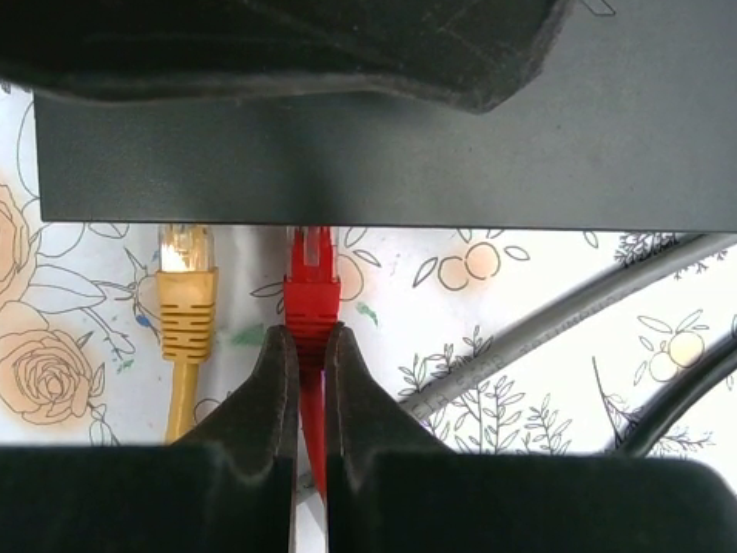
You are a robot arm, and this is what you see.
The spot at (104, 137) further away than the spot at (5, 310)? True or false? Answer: false
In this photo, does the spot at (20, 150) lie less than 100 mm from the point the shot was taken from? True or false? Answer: false
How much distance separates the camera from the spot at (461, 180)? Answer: From where the picture was taken, the spot at (461, 180) is about 126 mm away.
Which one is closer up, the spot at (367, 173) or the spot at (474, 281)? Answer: Checking the spot at (367, 173) against the spot at (474, 281), the one with less depth is the spot at (367, 173).
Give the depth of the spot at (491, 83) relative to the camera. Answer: The estimated depth of the spot at (491, 83) from the camera is 86 mm.
